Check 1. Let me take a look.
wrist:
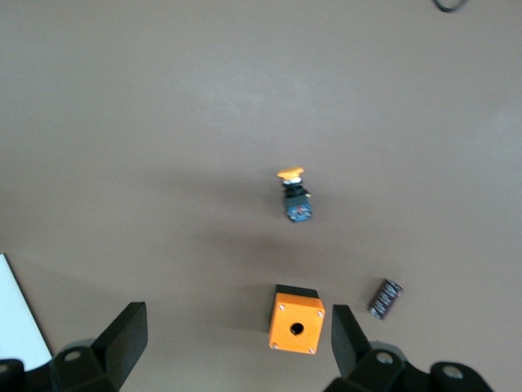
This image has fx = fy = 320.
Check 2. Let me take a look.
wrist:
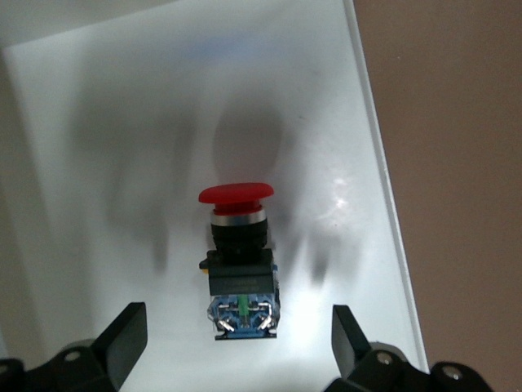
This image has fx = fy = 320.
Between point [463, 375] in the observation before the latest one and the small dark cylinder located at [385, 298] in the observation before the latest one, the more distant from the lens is the small dark cylinder located at [385, 298] in the observation before the latest one.
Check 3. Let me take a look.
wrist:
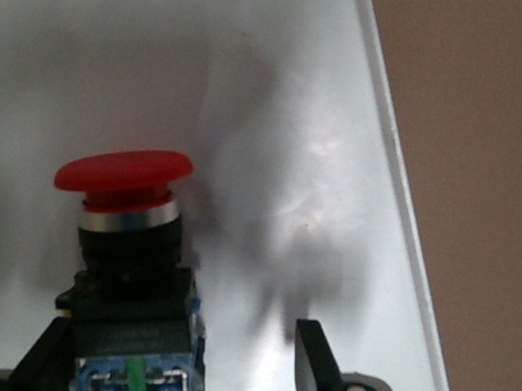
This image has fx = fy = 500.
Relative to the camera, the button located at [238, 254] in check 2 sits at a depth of 0.16m.
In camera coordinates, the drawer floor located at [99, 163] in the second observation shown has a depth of 0.19m.
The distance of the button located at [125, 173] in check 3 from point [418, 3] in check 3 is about 0.23m.
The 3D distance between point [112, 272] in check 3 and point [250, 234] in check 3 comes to 0.05m.
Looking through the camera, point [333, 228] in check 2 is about 0.18m away.
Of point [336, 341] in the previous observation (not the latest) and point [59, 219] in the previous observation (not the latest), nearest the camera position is point [336, 341] in the previous observation (not the latest).
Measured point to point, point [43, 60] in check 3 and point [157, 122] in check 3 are 0.04m apart.
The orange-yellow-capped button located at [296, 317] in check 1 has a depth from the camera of 0.47m.
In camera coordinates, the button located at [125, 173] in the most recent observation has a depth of 0.13m.
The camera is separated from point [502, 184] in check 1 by 0.50m.
